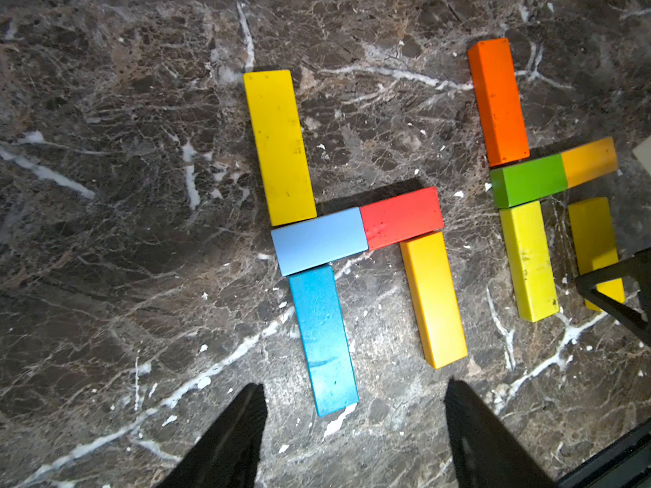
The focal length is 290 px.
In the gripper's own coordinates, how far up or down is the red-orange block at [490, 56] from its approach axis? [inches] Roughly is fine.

4 in up

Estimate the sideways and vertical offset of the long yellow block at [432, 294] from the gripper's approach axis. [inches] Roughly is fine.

2 in right, 2 in down

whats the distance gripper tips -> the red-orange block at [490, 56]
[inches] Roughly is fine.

10 in

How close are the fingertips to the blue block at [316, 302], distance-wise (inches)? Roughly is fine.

4 in

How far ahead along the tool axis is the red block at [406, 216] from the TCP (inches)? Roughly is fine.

5 in

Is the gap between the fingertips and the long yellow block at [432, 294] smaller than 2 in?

No

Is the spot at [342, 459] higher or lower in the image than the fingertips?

Lower

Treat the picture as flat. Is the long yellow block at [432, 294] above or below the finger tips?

Above

